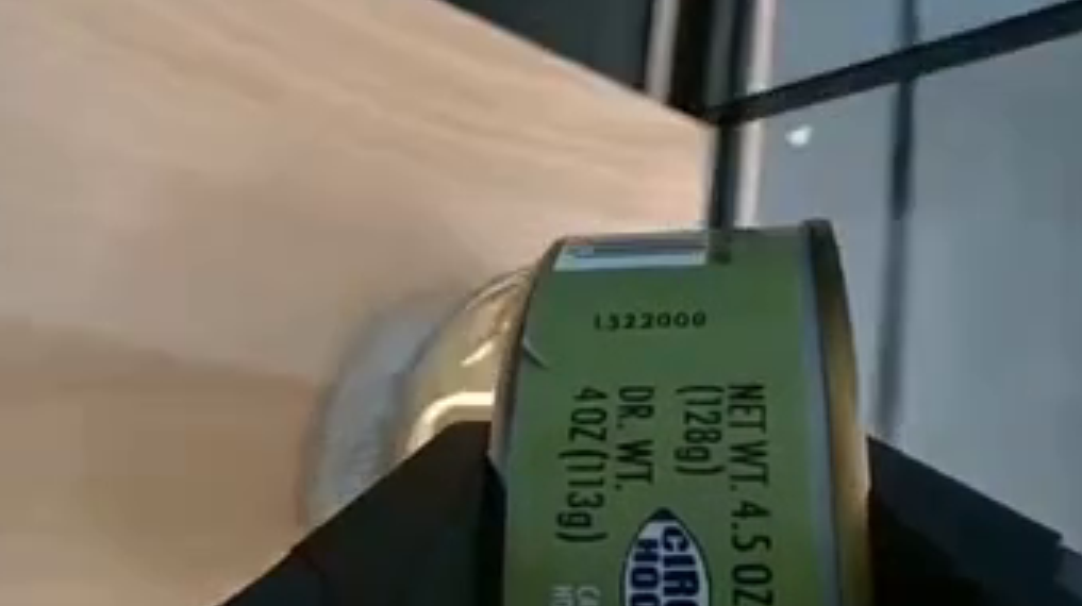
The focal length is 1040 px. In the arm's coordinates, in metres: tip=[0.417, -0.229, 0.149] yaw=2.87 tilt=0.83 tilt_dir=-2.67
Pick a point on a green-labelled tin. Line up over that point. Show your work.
Green-labelled tin: at (687, 521)
Going straight down, the gripper lands at: (262, 462)
Gap right in the picture ≈ -0.016 m, ignoring height (the point only appears right of the landing spot because of the viewpoint)
Gap up in the picture ≈ -0.005 m
Picture right, in the arm's axes = (cos(yaw), sin(yaw)) = (cos(2.87), sin(2.87)) = (-0.963, 0.268)
Picture up, in the arm's axes = (-sin(yaw), cos(yaw)) = (-0.268, -0.963)
Move = gap right × picture right + gap up × picture up = -0.016 × (-0.963, 0.268) + (-0.005) × (-0.268, -0.963) = (0.017, 0.001) m
Target = tip + move = (0.417, -0.229) + (0.017, 0.001) = (0.434, -0.228) m
Length of the move = √(0.017² + 0.001²) = 0.017 m
Lined up before moving (within 0.02 m)? 0.017 < 0.02, so yes
